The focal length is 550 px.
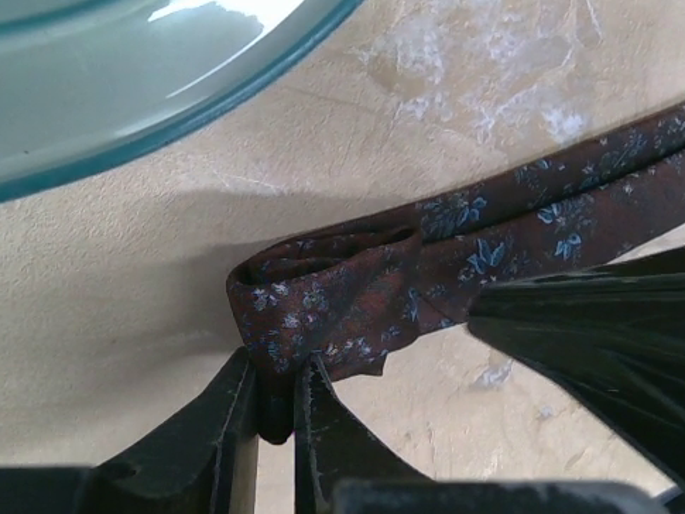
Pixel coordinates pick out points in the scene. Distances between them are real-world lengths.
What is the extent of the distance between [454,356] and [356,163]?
0.093 m

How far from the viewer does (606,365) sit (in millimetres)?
136

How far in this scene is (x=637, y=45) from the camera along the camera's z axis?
0.705ft

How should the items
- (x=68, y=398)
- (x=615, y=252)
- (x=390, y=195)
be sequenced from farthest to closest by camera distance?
1. (x=615, y=252)
2. (x=390, y=195)
3. (x=68, y=398)

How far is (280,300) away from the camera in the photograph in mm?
120

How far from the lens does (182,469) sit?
0.071 meters

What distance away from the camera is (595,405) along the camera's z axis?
5.83 inches

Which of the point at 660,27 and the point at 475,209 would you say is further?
the point at 660,27

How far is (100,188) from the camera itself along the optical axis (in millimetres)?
133

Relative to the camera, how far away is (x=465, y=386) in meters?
0.227

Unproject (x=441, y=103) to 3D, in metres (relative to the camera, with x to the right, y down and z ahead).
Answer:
(0.031, -0.048, 0.177)

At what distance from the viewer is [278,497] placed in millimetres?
195

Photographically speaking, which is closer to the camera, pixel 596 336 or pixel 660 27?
pixel 596 336

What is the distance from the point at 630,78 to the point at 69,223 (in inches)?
8.16

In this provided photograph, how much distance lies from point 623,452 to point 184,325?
274mm

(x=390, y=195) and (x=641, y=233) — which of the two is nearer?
(x=390, y=195)

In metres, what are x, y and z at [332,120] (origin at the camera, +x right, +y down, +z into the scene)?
(-0.003, -0.039, 0.160)

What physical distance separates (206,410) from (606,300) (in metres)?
0.092

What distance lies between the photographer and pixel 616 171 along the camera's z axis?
0.222 meters

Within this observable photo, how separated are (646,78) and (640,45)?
1.4 centimetres

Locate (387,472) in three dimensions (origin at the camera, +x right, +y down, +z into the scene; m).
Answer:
(0.006, 0.030, 0.076)

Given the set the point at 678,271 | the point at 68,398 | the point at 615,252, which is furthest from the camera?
the point at 615,252
